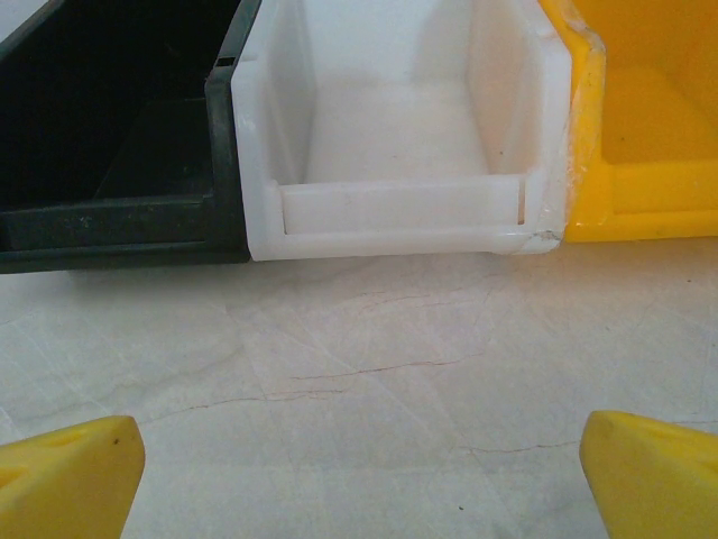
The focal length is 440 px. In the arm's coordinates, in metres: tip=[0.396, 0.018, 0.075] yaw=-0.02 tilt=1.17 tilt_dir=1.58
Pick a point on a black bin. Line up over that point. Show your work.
Black bin: pixel (120, 167)
Going straight down, the gripper lands at: (375, 508)
Offset right in the image ≈ -0.146 m
Offset up in the image ≈ 0.183 m
Image right, in the arm's axes = (cos(yaw), sin(yaw)) = (cos(-0.02), sin(-0.02)) = (1.000, -0.020)
Image up, in the arm's axes = (-sin(yaw), cos(yaw)) = (0.020, 1.000)
Move = offset right · image right + offset up · image up = -0.146 · (1.000, -0.020) + 0.183 · (0.020, 1.000) = (-0.142, 0.186) m
New position = tip + move = (0.396, 0.018) + (-0.142, 0.186) = (0.254, 0.204) m
Distance to move = √((-0.142)² + 0.186²) = 0.234 m
Lined up already (within 0.02 m)? 0.234 ≥ 0.02, so no
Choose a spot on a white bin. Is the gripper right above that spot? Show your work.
White bin: pixel (402, 124)
Going straight down, the gripper lands at: (375, 508)
Offset right in the image ≈ 0.024 m
Offset up in the image ≈ 0.211 m
Image right, in the arm's axes = (cos(yaw), sin(yaw)) = (cos(-0.02), sin(-0.02)) = (1.000, -0.020)
Image up, in the arm's axes = (-sin(yaw), cos(yaw)) = (0.020, 1.000)
Move = offset right · image right + offset up · image up = 0.024 · (1.000, -0.020) + 0.211 · (0.020, 1.000) = (0.028, 0.211) m
New position = tip + move = (0.396, 0.018) + (0.028, 0.211) = (0.424, 0.229) m
Distance to move = √(0.028² + 0.211²) = 0.213 m
Lined up (within 0.02 m)? 0.213 ≥ 0.02, so no
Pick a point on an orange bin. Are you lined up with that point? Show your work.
Orange bin: pixel (644, 129)
Going straight down, the gripper lands at: (375, 508)
Offset right in the image ≈ 0.157 m
Offset up in the image ≈ 0.185 m
Image right, in the arm's axes = (cos(yaw), sin(yaw)) = (cos(-0.02), sin(-0.02)) = (1.000, -0.020)
Image up, in the arm's axes = (-sin(yaw), cos(yaw)) = (0.020, 1.000)
Move = offset right · image right + offset up · image up = 0.157 · (1.000, -0.020) + 0.185 · (0.020, 1.000) = (0.161, 0.182) m
New position = tip + move = (0.396, 0.018) + (0.161, 0.182) = (0.557, 0.200) m
Distance to move = √(0.161² + 0.182²) = 0.243 m
Lined up (within 0.02 m)? 0.243 ≥ 0.02, so no
